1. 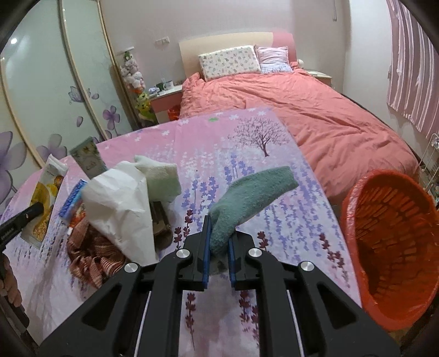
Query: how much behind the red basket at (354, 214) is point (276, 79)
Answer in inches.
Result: 49.8 inches
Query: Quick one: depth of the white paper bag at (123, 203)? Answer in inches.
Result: 5.8 inches
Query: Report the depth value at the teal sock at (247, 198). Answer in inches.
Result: 4.4 inches
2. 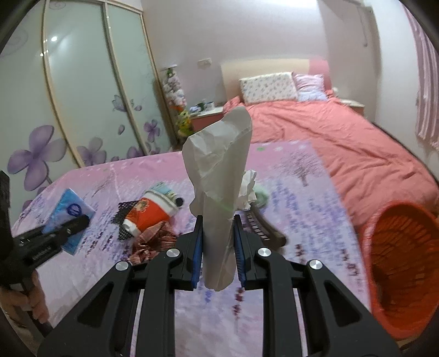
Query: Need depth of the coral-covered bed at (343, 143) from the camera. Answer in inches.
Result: 33.7 inches
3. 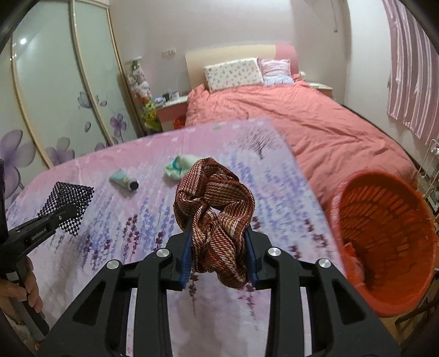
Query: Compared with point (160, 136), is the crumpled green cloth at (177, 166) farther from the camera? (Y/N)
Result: N
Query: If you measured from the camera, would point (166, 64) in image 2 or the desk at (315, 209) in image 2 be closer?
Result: the desk at (315, 209) in image 2
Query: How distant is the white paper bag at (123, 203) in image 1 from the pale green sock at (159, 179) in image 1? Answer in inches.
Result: 1.9 inches
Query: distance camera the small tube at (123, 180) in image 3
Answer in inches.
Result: 11.3 inches
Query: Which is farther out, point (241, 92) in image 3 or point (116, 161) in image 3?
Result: point (241, 92) in image 3
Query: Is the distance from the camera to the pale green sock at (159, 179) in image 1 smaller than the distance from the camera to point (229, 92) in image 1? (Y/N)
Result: Y
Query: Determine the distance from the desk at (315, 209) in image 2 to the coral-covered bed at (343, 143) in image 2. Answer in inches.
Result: 36.5 inches
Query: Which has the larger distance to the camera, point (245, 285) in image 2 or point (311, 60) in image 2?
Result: point (311, 60) in image 2
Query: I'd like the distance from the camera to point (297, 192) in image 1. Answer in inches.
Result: 7.8 inches
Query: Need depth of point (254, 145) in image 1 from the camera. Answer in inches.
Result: 10.9 inches
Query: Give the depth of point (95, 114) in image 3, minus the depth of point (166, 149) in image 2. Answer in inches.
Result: -37.8 inches
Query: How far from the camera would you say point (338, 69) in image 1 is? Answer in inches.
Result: 69.7 inches
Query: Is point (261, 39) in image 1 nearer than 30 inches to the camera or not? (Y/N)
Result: N
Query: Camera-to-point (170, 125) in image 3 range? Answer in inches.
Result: 77.7 inches
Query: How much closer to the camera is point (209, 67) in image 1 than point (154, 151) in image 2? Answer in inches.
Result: 12.1 inches
